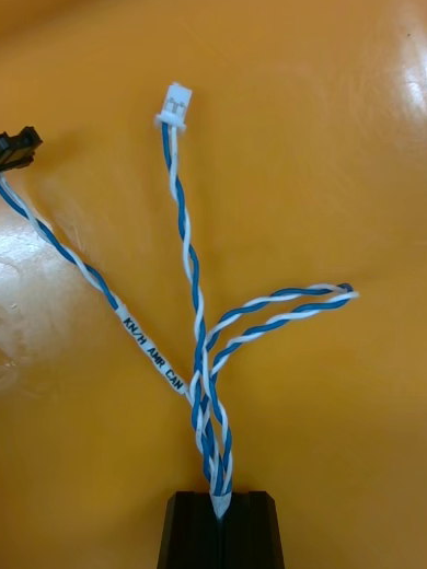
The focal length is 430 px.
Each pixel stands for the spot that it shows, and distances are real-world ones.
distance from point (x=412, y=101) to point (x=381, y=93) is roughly 0.007m
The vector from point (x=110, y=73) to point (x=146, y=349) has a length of 0.059m.
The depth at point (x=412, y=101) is 0.088m.
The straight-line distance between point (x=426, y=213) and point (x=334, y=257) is 0.021m.
